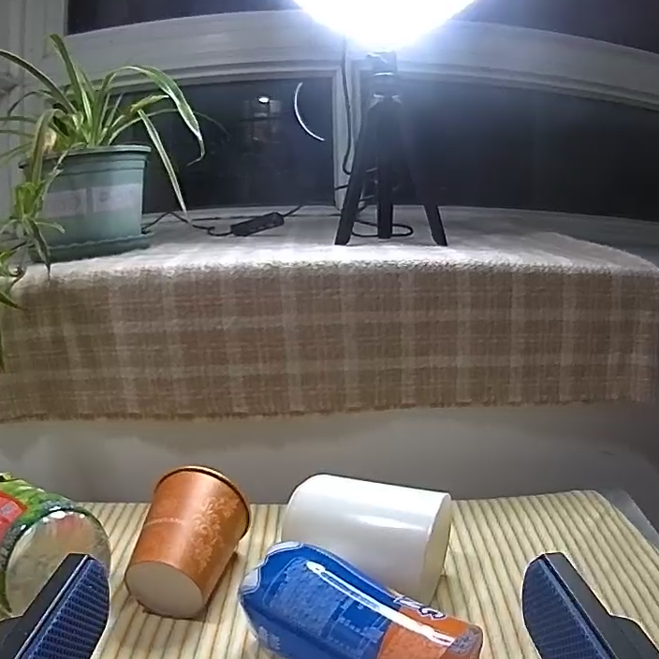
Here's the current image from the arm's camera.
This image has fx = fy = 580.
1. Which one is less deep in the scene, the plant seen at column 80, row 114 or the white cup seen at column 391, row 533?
The white cup.
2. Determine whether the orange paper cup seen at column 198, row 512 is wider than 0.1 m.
No.
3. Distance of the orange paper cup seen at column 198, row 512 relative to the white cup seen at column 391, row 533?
~0.121 m.
